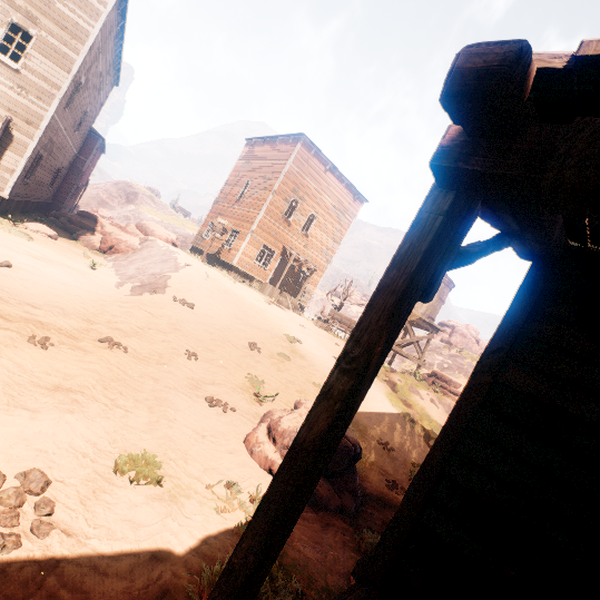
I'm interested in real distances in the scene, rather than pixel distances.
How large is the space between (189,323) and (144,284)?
3.72 meters

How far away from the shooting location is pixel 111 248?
1985cm

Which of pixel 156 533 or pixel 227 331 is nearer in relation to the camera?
pixel 156 533

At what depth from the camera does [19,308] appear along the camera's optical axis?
7081 mm

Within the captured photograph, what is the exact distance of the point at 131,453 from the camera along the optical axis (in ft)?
14.0

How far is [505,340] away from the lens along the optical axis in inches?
115

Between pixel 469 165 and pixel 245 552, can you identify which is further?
pixel 245 552

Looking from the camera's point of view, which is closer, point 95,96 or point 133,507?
point 133,507

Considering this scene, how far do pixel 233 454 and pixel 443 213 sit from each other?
222 inches

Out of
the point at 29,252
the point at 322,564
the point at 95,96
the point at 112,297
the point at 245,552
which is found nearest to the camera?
the point at 245,552

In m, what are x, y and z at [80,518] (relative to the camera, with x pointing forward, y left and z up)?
(3.14, 1.98, -1.97)

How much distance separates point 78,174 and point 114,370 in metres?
27.4

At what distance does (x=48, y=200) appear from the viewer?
81.6ft

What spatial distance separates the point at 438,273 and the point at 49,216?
28401mm

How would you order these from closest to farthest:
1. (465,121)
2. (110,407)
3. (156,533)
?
(465,121)
(156,533)
(110,407)

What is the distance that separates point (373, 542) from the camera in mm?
5477

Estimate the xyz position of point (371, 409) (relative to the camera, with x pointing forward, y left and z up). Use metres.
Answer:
(13.21, -2.63, -4.04)

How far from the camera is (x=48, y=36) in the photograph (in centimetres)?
1423

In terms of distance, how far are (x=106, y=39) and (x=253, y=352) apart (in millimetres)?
16960

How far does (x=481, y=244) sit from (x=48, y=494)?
4.11 m

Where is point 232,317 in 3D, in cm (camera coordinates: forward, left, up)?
(1442, 277, -72)

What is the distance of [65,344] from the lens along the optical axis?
6648 mm

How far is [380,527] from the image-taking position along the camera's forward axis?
6351mm
